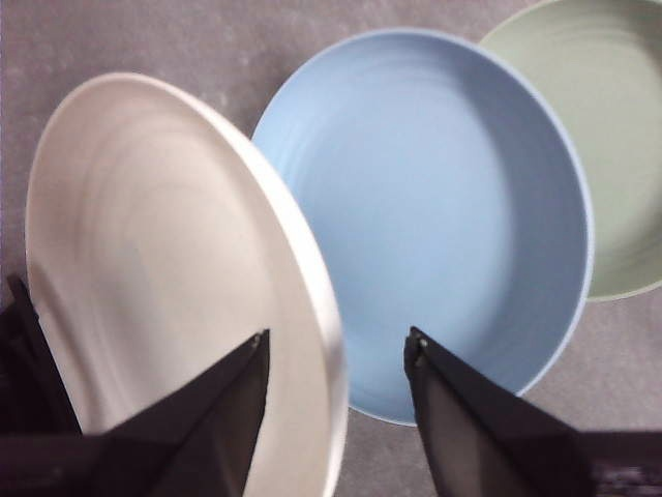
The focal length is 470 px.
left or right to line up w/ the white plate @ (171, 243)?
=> left
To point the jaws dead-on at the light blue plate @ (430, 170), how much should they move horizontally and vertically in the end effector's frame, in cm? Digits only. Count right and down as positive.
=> [4.9, -2.4]
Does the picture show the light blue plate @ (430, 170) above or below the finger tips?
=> above
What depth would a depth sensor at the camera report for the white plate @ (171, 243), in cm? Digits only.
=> 20.7
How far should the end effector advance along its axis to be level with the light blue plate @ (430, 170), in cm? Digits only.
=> 13.3
